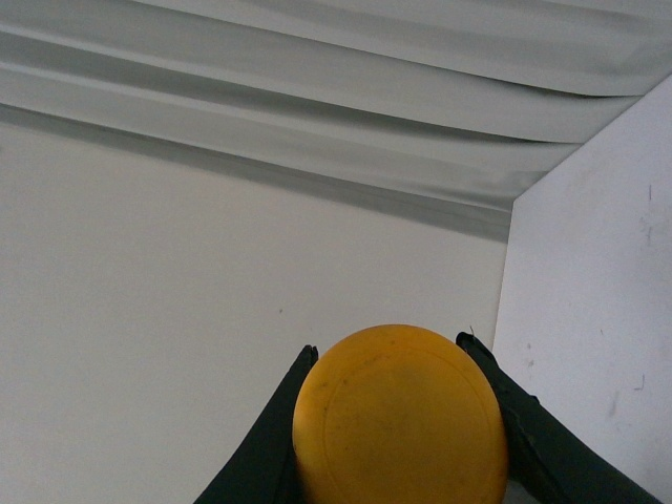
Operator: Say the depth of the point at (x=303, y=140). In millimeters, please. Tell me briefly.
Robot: I'd say 735 mm.
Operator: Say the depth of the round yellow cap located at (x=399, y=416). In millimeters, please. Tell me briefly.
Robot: I'd say 69 mm.
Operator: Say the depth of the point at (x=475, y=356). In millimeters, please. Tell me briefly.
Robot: I'd say 88 mm.
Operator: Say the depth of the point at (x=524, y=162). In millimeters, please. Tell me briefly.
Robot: I'd say 688 mm.
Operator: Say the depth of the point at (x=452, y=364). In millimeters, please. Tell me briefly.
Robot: I'd say 73 mm.
